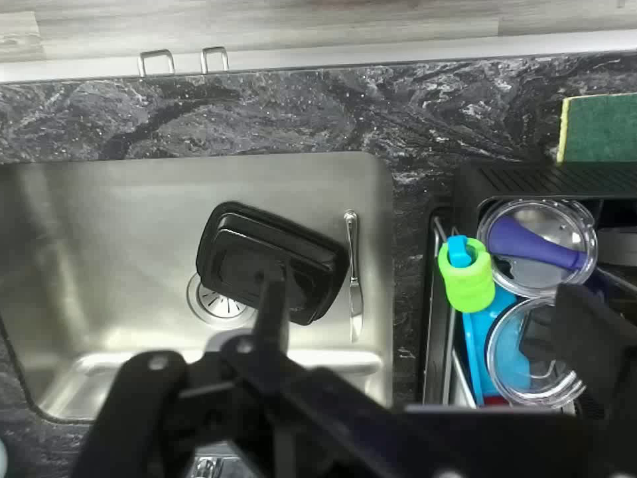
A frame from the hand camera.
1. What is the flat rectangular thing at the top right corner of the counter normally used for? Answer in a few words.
Scrubbing dishes
2. Is the point at x=469, y=285 more remote from the camera than pixel x=375, y=49?
No
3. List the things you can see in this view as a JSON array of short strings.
["metal sink", "sink drain", "black plastic container", "silver knife", "green and yellow sponge", "dish rack", "clear round containers", "bright green item with a blue top", "purple-handled utensil", "dark marbled countertop", "black gripper"]
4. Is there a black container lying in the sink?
Yes, a black container is lying in the sink.
5. What distance is pixel x=490, y=159 from the camera at in cm? Digits only.
52.5
6. Which is closest to the camera between the knife at x=355, y=279 and pixel x=625, y=41?
pixel x=625, y=41
